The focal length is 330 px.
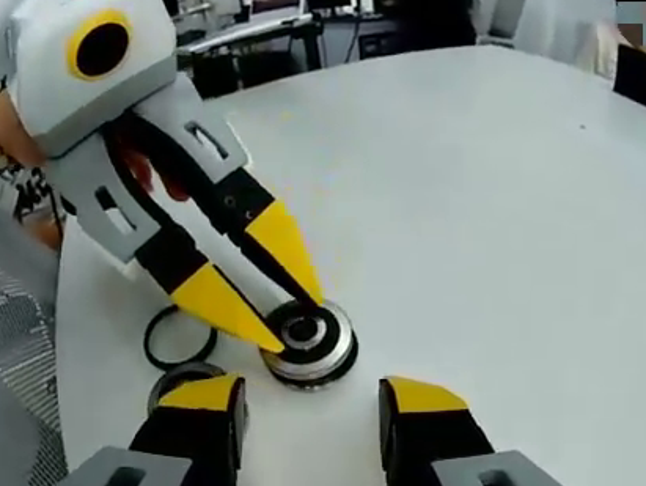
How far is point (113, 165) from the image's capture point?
120 millimetres

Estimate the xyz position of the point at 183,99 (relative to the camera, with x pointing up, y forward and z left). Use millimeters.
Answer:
(68, 140, 68)

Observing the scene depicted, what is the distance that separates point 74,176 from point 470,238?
8.78 inches

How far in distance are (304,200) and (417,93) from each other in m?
0.305

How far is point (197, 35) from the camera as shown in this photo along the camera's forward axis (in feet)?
2.270

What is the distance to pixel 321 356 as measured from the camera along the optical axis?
0.133 m

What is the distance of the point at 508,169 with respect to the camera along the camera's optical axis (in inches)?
10.29

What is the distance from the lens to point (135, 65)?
4.07 inches

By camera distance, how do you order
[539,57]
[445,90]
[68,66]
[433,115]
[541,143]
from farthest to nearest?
[539,57] > [445,90] > [433,115] > [541,143] > [68,66]

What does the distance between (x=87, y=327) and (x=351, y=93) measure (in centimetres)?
44.6

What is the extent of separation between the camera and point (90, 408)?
0.419ft

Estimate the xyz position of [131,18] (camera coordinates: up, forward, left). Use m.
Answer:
(0.080, 0.085, 0.070)

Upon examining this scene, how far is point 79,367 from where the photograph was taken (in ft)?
0.481

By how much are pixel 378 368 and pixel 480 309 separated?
0.211ft

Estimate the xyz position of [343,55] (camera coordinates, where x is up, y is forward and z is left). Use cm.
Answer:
(115.8, 183.3, -13.5)

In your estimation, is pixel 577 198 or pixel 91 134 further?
pixel 577 198

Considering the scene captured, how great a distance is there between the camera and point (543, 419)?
0.357 ft

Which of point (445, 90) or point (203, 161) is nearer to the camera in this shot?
point (203, 161)

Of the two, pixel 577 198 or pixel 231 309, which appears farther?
pixel 577 198

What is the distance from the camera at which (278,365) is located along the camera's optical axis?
0.435ft

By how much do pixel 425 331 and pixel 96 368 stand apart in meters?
0.180

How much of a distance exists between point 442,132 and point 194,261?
0.300 metres

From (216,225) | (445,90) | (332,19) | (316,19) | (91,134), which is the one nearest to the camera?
(91,134)
